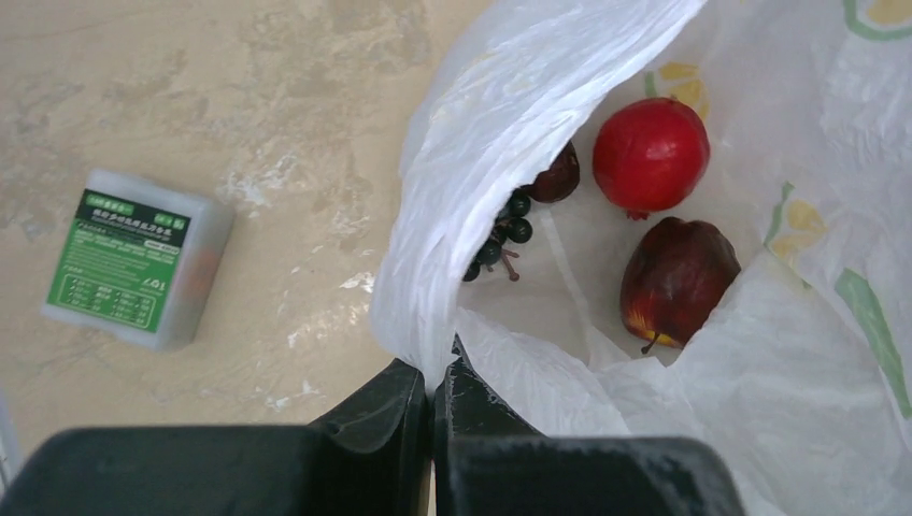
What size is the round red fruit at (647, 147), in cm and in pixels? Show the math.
Actual size ≈ 7.2 cm
Edge pixels: (631, 104), (670, 208)
Size in the image = √((670 - 631)² + (208 - 104)²) = 111 px
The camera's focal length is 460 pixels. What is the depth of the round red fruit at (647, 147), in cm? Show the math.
Distance from the camera = focal length · actual size / size in the image = 460 · 7.2 / 111 = 29.8 cm
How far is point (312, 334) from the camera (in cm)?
34.4
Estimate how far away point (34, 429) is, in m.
0.339
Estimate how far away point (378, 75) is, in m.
0.354
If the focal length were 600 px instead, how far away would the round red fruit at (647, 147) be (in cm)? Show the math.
Distance from the camera = focal length · actual size / size in the image = 600 · 7.2 / 111 = 38.9 cm
